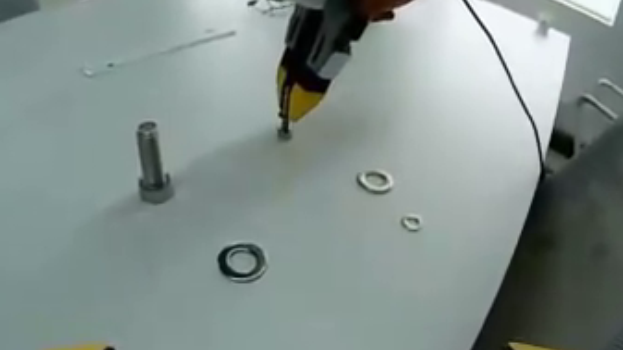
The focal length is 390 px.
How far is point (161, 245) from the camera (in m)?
0.28
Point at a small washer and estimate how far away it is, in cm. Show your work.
Position in the image: (248, 249)
Opposite edges: (219, 262), (267, 262)
Apparent size = 267 - 219 = 48 px
Physical size ≈ 3.5 cm
Depth = focal length * physical size / apparent size = 390 * 3.5 / 48 = 28.4 cm
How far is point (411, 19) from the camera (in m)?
0.99
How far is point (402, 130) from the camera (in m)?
0.46
